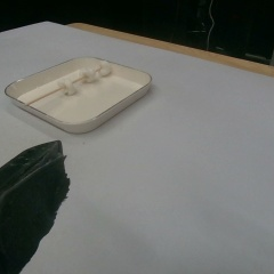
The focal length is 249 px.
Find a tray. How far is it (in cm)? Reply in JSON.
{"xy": [112, 108], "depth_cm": 28.1}
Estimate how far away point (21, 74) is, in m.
0.387
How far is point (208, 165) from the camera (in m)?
0.235
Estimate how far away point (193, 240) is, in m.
0.176
